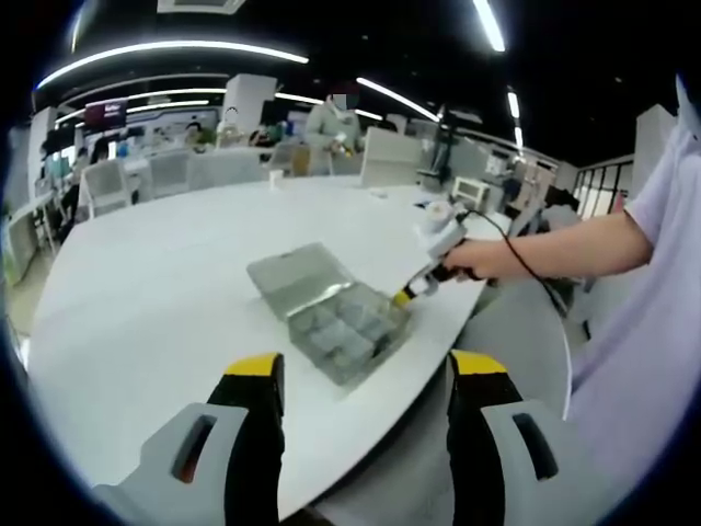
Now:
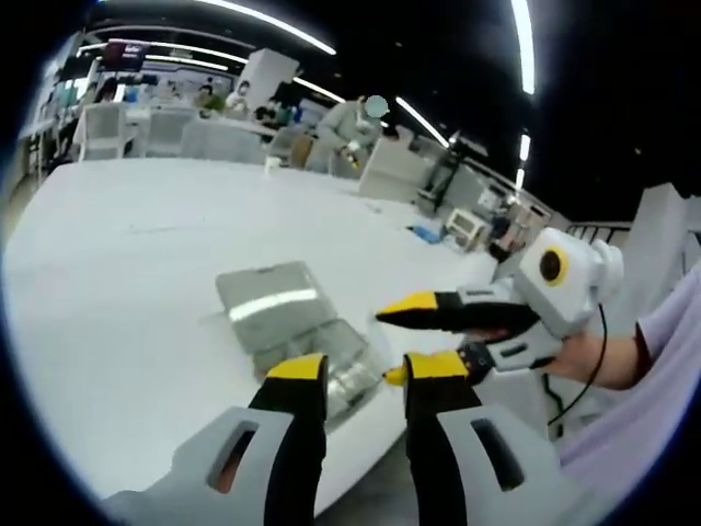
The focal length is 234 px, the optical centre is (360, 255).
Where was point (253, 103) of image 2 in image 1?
[245, 128]
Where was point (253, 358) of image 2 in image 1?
[287, 323]
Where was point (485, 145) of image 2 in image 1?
[478, 113]
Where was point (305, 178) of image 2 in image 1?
[309, 183]
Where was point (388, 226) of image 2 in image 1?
[395, 207]
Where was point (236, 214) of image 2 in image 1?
[253, 224]
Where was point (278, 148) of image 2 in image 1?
[279, 163]
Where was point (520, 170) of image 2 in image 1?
[517, 128]
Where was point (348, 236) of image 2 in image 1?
[359, 221]
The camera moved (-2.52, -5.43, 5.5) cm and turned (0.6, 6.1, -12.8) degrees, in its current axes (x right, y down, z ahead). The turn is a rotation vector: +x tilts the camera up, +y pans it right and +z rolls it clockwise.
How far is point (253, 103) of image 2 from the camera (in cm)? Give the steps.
Match in image 1: (245, 128)
Lens distortion: too large to triangulate
Depth by eye ≈ 397.4 cm
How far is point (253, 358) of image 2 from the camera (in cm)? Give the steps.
Match in image 1: (287, 323)
Lens distortion: too large to triangulate
Depth by eye ≈ 23.5 cm
